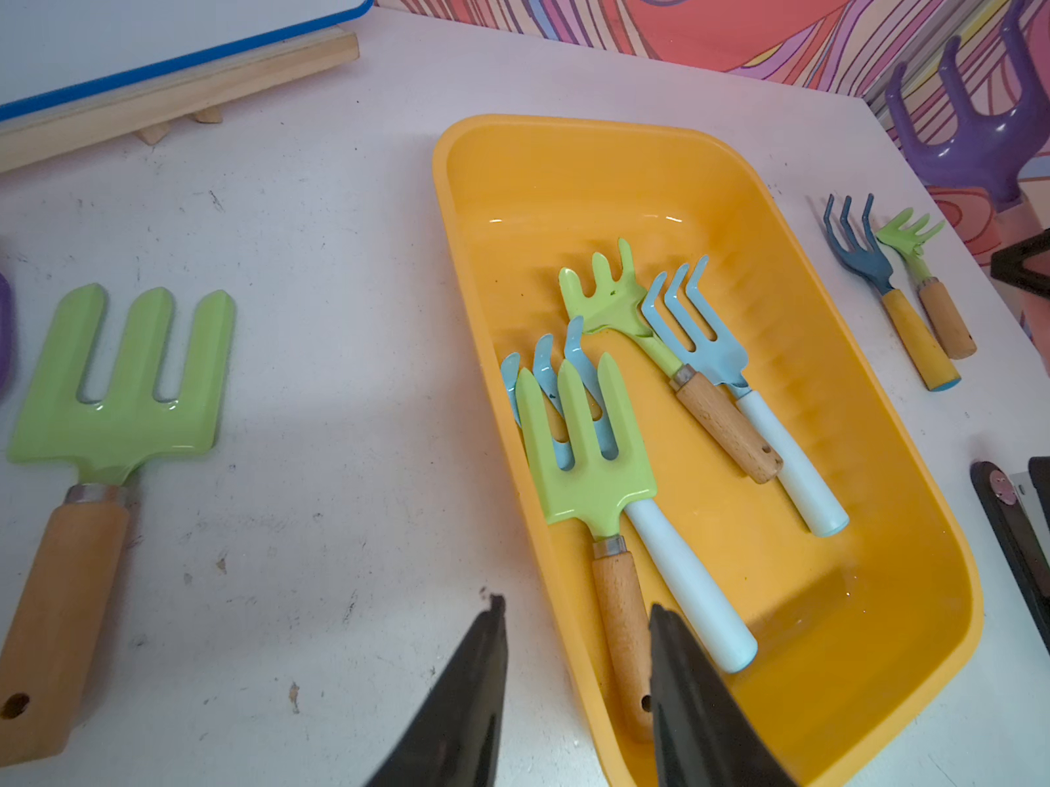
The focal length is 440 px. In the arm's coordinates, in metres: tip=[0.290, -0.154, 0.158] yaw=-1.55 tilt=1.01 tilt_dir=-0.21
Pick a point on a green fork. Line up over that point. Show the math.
Green fork: at (584, 478)
Spot straight below the gripper: (476, 641)
Offset right in the picture ≈ 0.050 m
Offset up in the picture ≈ 0.075 m
Picture right, in the arm's axes = (cos(yaw), sin(yaw)) = (cos(-1.55), sin(-1.55)) = (0.021, -1.000)
Picture up, in the arm's axes = (-sin(yaw), cos(yaw)) = (1.000, 0.021)
Move = offset right × picture right + offset up × picture up = 0.050 × (0.021, -1.000) + 0.075 × (1.000, 0.021) = (0.076, -0.048) m
Target = tip + move = (0.290, -0.154) + (0.076, -0.048) = (0.366, -0.202) m
Length of the move = √(0.076² + (-0.048)²) = 0.090 m
Already lined up (within 0.02 m)? 0.090 ≥ 0.02, so no
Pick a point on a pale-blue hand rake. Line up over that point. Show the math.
Pale-blue hand rake: at (686, 593)
Spot straight below the gripper: (476, 641)
Offset right in the picture ≈ 0.109 m
Offset up in the picture ≈ 0.021 m
Picture right, in the arm's axes = (cos(yaw), sin(yaw)) = (cos(-1.55), sin(-1.55)) = (0.021, -1.000)
Picture up, in the arm's axes = (-sin(yaw), cos(yaw)) = (1.000, 0.021)
Move = offset right × picture right + offset up × picture up = 0.109 × (0.021, -1.000) + 0.021 × (1.000, 0.021) = (0.023, -0.109) m
Target = tip + move = (0.290, -0.154) + (0.023, -0.109) = (0.313, -0.263) m
Length of the move = √(0.023² + (-0.109)²) = 0.111 m
Already lined up (within 0.02 m)? 0.111 ≥ 0.02, so no
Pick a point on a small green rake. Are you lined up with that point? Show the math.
Small green rake: at (601, 294)
Spot straight below the gripper: (476, 641)
Offset right in the picture ≈ 0.064 m
Offset up in the picture ≈ 0.202 m
Picture right, in the arm's axes = (cos(yaw), sin(yaw)) = (cos(-1.55), sin(-1.55)) = (0.021, -1.000)
Picture up, in the arm's axes = (-sin(yaw), cos(yaw)) = (1.000, 0.021)
Move = offset right × picture right + offset up × picture up = 0.064 × (0.021, -1.000) + 0.202 × (1.000, 0.021) = (0.203, -0.060) m
Target = tip + move = (0.290, -0.154) + (0.203, -0.060) = (0.493, -0.214) m
Length of the move = √(0.203² + (-0.060)²) = 0.212 m
Lined up (within 0.02 m)? 0.212 ≥ 0.02, so no
